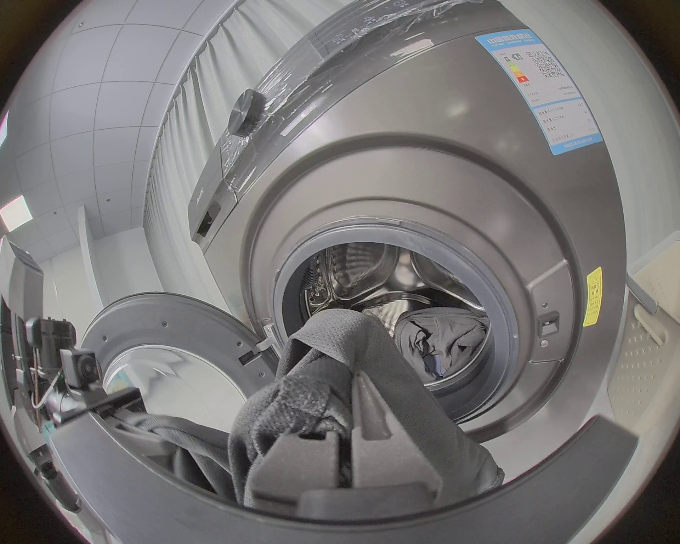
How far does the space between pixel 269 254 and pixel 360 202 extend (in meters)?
0.148

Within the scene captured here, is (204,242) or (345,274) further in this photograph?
(345,274)

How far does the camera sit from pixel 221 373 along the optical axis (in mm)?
250

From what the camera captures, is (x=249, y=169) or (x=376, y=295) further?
(x=376, y=295)

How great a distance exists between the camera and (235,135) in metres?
0.186

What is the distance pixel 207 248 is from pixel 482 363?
0.510 metres

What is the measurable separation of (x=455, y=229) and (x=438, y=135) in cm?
7.4

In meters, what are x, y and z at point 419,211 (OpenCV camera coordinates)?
(0.065, -0.050, 0.139)

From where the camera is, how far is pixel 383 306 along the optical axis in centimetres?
52.0

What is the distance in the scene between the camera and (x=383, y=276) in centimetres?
48.3

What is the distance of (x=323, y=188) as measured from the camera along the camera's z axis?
0.559ft

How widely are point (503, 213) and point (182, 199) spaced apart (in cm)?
207.9

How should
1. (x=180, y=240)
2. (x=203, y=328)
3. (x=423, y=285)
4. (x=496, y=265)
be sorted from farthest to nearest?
(x=180, y=240)
(x=423, y=285)
(x=203, y=328)
(x=496, y=265)

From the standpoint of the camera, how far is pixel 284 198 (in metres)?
0.195

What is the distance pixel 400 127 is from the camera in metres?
0.114

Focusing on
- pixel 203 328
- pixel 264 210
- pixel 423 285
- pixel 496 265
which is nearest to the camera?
pixel 496 265

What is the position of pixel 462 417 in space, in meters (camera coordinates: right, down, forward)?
(0.162, 0.194, 0.175)

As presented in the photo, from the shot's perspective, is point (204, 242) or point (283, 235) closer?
point (283, 235)

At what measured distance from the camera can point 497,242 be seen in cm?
11.6

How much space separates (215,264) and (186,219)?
1640 mm

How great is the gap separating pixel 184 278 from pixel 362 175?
2.510 metres

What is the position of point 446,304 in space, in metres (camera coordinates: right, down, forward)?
(0.262, 0.080, 0.413)

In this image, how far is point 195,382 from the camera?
0.220m
